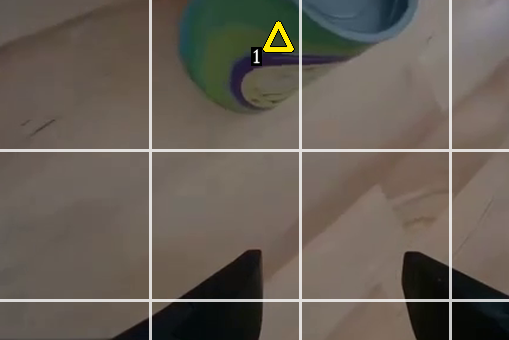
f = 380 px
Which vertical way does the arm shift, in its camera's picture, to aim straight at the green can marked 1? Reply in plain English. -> Up from the camera's view.
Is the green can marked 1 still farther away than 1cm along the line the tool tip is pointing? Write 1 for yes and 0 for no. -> 1
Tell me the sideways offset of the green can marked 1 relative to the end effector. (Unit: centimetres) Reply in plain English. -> It's 1.8cm to the left.
